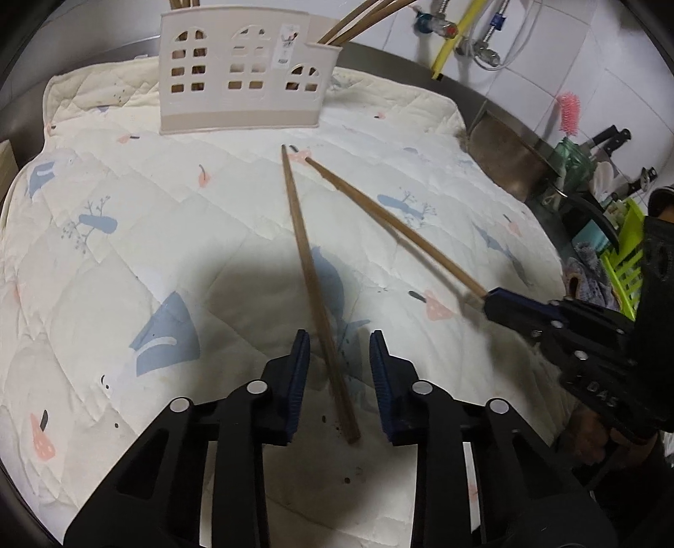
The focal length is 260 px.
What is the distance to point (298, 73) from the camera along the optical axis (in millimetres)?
209

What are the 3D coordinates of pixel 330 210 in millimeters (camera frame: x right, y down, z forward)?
(-7, -47, 191)

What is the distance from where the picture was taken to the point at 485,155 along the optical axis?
34.7cm

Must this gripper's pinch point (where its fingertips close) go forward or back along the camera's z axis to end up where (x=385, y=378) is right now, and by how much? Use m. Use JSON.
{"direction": "back", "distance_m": 0.045}

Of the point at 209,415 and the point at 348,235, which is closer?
the point at 209,415

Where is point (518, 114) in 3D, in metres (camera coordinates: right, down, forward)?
(0.411, -0.361, 0.404)

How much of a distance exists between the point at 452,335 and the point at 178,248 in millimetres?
181

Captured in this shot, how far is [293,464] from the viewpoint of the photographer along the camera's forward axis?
8.9 centimetres

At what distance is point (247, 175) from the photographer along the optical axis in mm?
192

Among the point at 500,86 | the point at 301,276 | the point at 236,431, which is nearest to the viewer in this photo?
the point at 236,431

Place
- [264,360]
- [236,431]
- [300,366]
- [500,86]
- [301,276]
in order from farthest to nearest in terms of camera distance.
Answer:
[500,86]
[301,276]
[264,360]
[300,366]
[236,431]

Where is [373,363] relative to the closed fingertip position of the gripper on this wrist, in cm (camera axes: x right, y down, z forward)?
(1.5, 0.4, -2.4)

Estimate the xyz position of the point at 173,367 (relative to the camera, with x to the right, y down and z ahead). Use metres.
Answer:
(-0.079, 0.045, 0.099)

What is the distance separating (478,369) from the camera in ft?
0.46

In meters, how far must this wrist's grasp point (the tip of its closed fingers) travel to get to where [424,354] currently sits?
0.05

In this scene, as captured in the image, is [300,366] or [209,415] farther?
[300,366]

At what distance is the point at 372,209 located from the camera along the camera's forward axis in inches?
7.85

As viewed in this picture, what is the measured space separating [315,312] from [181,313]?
72mm

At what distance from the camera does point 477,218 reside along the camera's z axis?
254 millimetres

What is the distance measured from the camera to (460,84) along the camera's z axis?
1.288ft

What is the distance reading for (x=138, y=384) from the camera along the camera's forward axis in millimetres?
87

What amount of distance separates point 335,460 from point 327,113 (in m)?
0.38

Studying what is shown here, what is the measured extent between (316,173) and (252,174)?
0.06m

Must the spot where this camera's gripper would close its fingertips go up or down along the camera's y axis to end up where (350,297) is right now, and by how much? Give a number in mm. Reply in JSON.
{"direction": "up", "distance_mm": 20}

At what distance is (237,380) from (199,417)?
0.04 metres

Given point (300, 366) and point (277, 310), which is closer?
point (300, 366)

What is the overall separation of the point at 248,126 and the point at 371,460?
1.006 ft
